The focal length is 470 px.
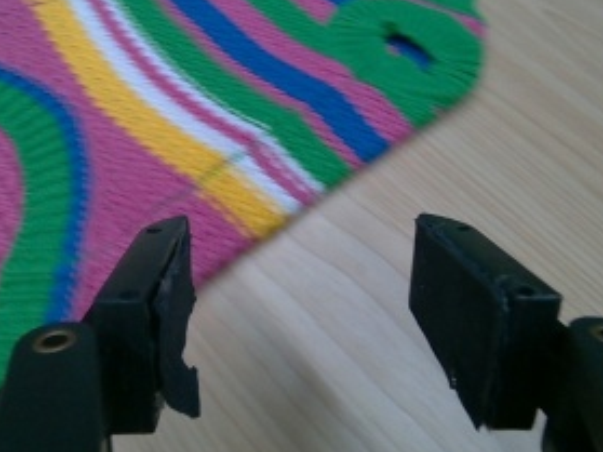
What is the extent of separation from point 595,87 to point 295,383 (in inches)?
7.62

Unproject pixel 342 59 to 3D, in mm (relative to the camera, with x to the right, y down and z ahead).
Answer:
(17, -72, 204)

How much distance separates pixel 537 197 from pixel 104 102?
169 millimetres

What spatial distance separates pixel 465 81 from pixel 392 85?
0.04 m

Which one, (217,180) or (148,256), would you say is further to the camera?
(217,180)

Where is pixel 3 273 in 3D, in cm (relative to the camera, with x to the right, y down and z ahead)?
(-9.1, 1.5, 13.7)

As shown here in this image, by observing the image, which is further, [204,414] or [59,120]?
[59,120]

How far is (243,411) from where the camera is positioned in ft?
0.43

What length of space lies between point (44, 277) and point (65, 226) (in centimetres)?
1.8

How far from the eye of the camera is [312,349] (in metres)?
0.14

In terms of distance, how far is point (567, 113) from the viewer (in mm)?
212

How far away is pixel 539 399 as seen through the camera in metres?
0.07

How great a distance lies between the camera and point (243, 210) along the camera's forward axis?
160 mm

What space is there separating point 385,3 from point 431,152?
8.7cm

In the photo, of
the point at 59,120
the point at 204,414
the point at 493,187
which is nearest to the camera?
the point at 204,414

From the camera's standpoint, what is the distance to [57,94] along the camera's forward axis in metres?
0.17

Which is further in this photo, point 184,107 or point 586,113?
point 586,113

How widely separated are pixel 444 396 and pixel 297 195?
0.258ft

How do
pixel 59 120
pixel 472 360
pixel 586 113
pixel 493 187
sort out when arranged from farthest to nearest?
pixel 586 113, pixel 493 187, pixel 59 120, pixel 472 360

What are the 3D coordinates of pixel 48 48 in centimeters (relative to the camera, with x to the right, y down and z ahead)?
(-10.1, -7.1, 17.7)

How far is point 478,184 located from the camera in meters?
0.19

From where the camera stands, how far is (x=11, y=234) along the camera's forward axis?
0.466 ft

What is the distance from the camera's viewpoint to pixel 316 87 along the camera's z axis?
0.19 meters
